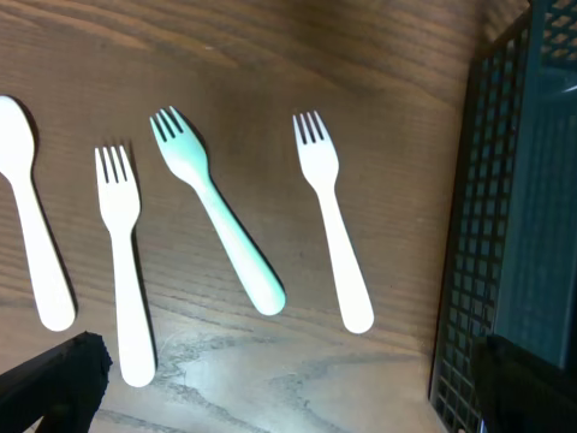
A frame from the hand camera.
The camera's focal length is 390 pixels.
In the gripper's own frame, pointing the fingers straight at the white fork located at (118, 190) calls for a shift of 112 mm left and 27 mm down.
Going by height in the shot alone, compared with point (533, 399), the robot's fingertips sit higher.
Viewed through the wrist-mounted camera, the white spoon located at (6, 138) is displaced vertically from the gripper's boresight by 7 mm up.
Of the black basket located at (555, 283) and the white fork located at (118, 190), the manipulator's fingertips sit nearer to the white fork.
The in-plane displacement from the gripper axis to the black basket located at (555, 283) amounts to 202 mm right and 99 mm down.
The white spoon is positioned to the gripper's left.
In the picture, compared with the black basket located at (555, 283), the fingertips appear lower.
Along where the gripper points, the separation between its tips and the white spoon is 180 mm.
